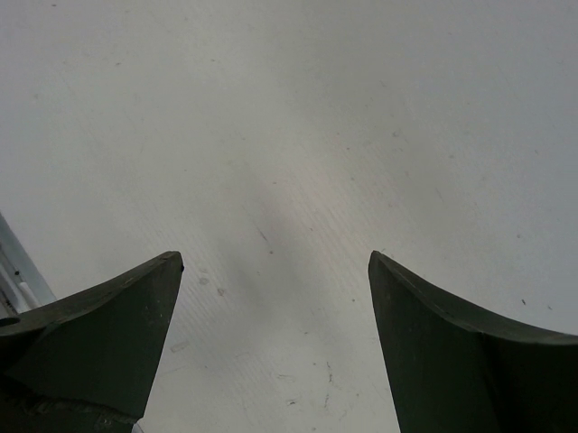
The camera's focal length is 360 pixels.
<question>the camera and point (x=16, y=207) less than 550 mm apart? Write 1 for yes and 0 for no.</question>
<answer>1</answer>
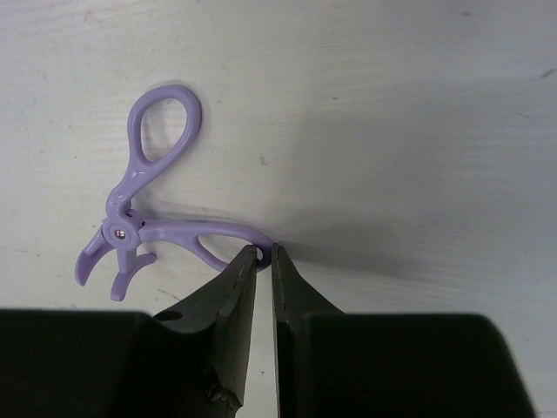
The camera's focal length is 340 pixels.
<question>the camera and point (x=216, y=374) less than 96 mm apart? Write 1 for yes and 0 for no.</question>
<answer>1</answer>
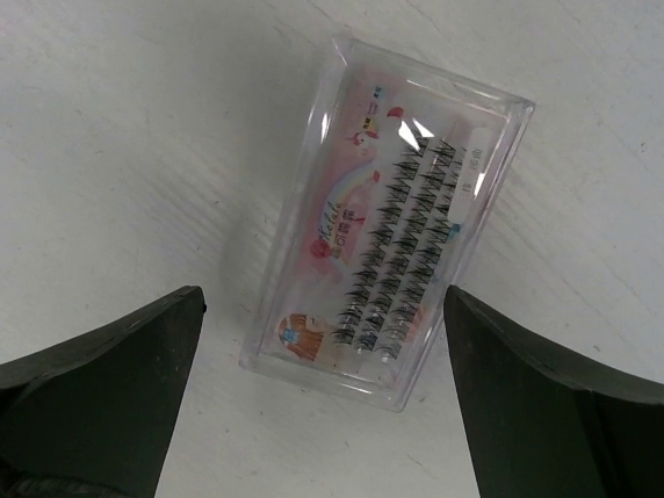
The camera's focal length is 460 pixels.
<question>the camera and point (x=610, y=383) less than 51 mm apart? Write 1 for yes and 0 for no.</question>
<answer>0</answer>
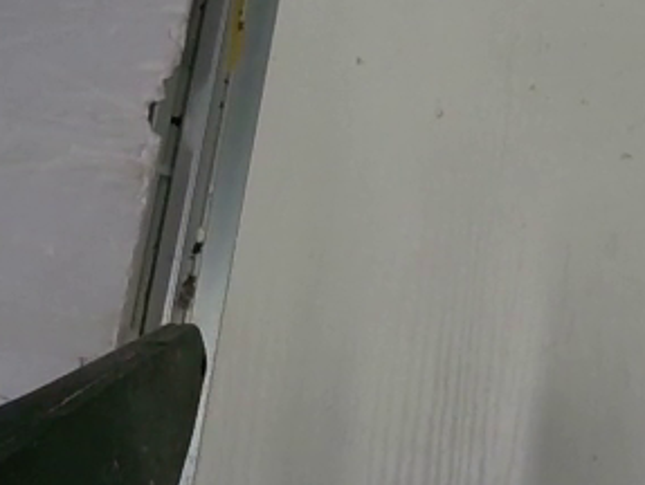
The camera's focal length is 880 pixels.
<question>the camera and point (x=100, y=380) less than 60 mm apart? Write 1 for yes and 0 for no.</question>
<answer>0</answer>
